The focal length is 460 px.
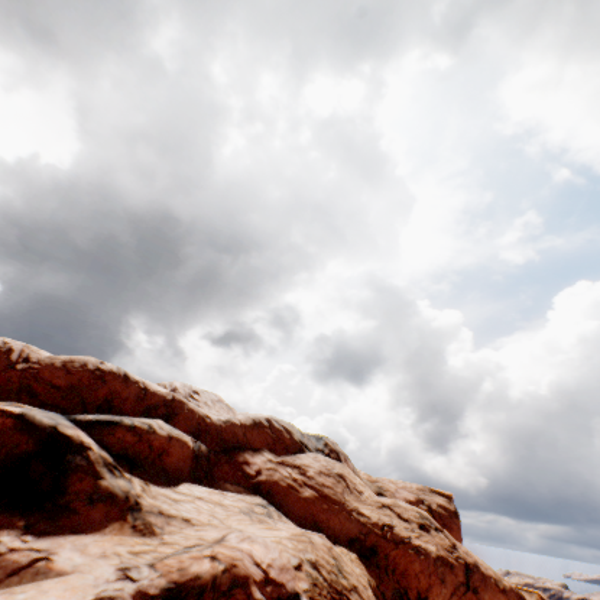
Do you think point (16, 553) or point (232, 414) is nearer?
point (16, 553)

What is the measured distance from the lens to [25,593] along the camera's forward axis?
45.7 feet

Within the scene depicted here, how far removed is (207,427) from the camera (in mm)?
30306

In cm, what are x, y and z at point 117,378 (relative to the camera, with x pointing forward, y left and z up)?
(2845, 1140, -507)

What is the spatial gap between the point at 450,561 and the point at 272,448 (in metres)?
13.7

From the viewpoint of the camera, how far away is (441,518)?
39619mm

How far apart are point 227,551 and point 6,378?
1807cm

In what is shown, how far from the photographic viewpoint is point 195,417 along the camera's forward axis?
30.3 metres

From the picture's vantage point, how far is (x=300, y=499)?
93.1ft

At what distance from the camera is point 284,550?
18239 millimetres

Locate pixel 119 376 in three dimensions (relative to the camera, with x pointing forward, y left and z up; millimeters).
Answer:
(28615, 11368, -5009)

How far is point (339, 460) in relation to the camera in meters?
35.8

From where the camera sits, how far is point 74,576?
14904mm

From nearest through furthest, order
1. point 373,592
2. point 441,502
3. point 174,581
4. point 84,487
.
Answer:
point 174,581 → point 84,487 → point 373,592 → point 441,502

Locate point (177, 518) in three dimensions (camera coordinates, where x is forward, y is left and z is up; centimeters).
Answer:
(2014, 555, -998)

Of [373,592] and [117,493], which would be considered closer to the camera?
[117,493]

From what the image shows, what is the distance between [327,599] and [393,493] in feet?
75.9

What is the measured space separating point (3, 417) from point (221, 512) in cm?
1119

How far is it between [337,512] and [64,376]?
18895 millimetres

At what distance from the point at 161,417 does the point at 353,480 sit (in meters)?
14.6

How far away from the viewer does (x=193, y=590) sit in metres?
14.9

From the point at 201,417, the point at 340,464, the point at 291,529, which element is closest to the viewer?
the point at 291,529

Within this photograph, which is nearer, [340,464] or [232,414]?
[340,464]
